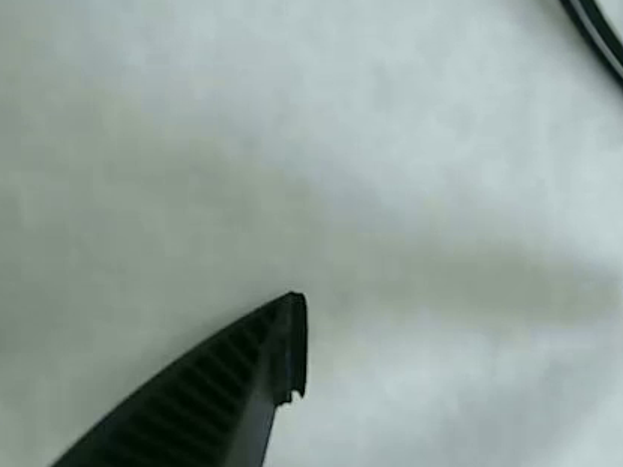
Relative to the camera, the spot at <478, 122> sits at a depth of 12.2 cm.
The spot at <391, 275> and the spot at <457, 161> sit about 2.5 cm from each other.
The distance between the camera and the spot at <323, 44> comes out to 11.9 cm.
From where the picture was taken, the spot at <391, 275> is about 12.9 cm away.
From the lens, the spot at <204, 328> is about 13.1 cm away.
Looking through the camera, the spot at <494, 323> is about 13.2 cm away.
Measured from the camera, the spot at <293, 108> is 12.1 cm away.
